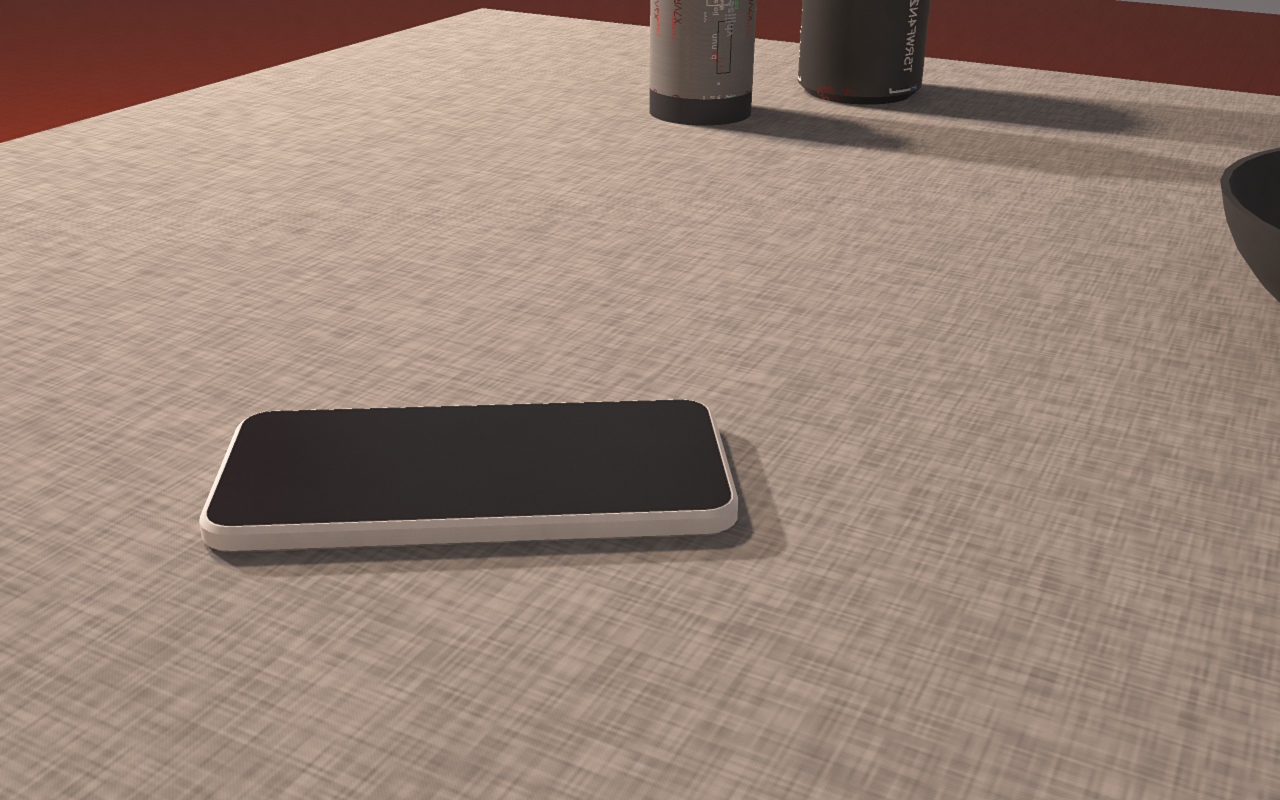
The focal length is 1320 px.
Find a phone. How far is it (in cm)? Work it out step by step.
Pixel: (470, 476)
Edge pixels: (214, 483), (727, 464)
Apparent size = √((727 - 214)² + (483 - 464)²) = 513 px
Actual size ≈ 14.5 cm
Distance from the camera = focal length × actual size / apparent size = 1320 × 14.5 / 513 = 37.3 cm
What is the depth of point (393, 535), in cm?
35.3
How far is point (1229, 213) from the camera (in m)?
0.473
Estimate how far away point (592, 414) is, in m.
0.410
